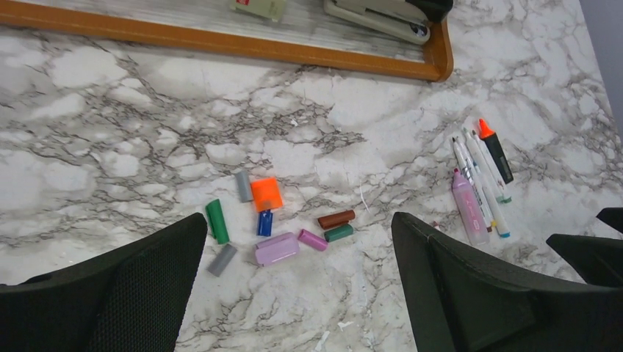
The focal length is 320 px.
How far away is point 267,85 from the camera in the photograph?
352mm

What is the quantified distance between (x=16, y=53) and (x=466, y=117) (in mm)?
512

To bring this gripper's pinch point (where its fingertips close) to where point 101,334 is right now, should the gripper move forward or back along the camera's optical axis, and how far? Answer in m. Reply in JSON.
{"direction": "back", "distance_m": 0.075}

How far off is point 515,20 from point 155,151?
0.61m

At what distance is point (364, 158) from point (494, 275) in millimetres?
309

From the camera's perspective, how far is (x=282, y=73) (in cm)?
36.2

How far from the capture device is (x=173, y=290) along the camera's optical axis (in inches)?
4.39

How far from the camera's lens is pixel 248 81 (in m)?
0.35

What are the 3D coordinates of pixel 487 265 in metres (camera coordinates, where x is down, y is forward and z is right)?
(0.023, 0.084, 0.046)

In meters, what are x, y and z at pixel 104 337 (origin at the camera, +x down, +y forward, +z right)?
(0.038, 0.075, -0.050)

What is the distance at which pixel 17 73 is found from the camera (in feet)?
0.89

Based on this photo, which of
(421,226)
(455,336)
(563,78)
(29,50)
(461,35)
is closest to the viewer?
(455,336)

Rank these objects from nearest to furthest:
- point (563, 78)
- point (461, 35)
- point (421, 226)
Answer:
point (421, 226) → point (461, 35) → point (563, 78)

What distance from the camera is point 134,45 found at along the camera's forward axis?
12.19 inches

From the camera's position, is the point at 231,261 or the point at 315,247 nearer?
the point at 231,261

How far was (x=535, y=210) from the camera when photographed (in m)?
0.47

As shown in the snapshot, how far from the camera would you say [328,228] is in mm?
342

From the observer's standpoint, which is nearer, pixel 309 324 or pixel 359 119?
pixel 309 324

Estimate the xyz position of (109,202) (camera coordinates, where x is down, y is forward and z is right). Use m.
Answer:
(0.019, 0.277, -0.180)

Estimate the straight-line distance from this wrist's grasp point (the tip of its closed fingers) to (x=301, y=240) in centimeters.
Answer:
18.4

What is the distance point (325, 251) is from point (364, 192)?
0.270 ft

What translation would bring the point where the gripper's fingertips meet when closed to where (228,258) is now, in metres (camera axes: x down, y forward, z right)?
(0.055, 0.146, -0.073)

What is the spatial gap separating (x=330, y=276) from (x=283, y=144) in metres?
0.15

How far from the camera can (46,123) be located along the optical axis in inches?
10.68

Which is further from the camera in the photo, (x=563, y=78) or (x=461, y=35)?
(x=563, y=78)

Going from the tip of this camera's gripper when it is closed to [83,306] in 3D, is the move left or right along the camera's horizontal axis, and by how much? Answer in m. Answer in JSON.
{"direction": "left", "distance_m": 0.043}

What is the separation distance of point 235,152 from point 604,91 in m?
0.71
